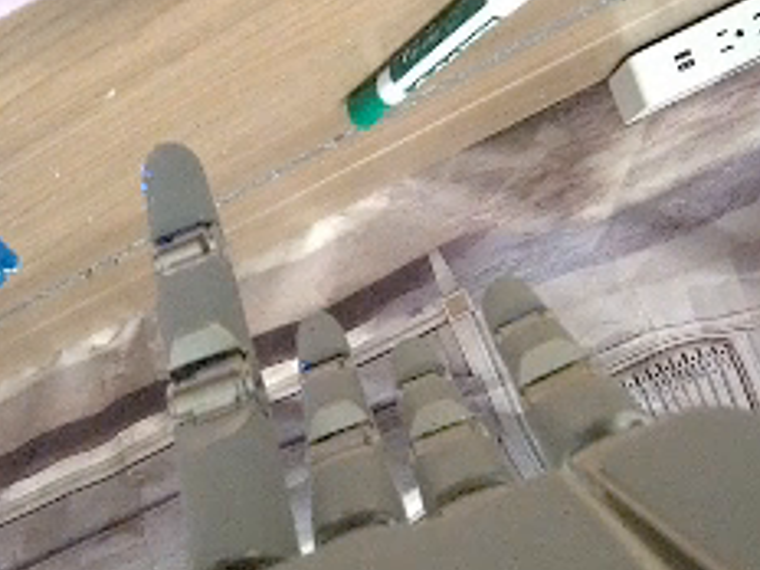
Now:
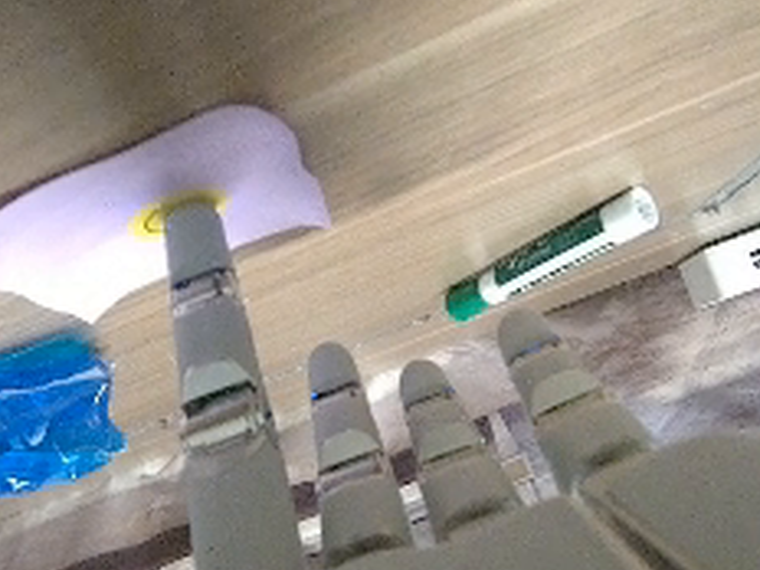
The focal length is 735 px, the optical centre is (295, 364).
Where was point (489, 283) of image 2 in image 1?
[386, 81]
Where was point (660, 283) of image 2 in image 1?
[591, 101]
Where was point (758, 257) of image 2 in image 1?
[682, 60]
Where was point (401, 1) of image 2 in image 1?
out of view
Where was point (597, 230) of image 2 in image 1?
[481, 4]
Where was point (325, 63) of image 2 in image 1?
out of view
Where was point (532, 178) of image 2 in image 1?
out of view
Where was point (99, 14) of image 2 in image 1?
out of view
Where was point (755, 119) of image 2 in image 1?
out of view
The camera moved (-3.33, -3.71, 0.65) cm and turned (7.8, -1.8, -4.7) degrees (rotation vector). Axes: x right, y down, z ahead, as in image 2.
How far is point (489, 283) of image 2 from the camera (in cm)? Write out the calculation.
Same point in image 1: (386, 81)
Lens distortion: small, but non-square pixels can throw off triangulation
Depth by eye ≈ 37.3 cm
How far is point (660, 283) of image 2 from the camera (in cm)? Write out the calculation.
Same point in image 1: (591, 101)
Lens distortion: small, but non-square pixels can throw off triangulation
Depth by eye ≈ 69.6 cm
